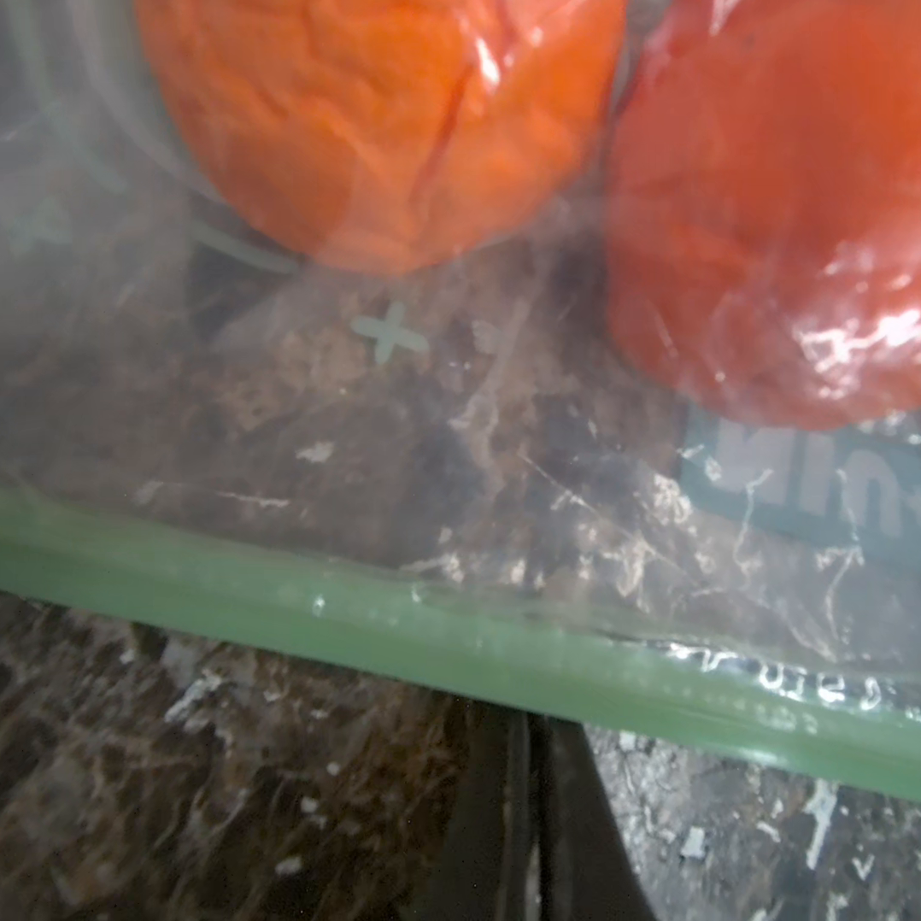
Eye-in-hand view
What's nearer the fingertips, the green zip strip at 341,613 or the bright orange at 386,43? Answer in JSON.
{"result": "green zip strip"}
